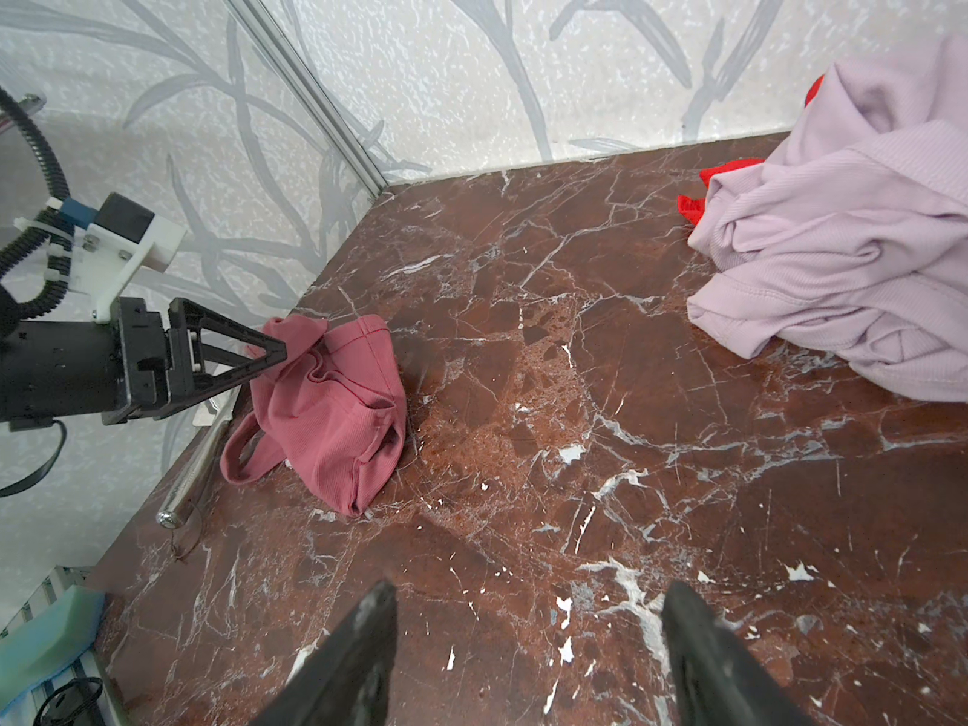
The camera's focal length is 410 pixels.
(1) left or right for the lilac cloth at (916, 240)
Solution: right
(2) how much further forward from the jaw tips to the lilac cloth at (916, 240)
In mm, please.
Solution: roughly 133mm
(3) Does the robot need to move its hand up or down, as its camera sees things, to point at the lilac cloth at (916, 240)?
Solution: up
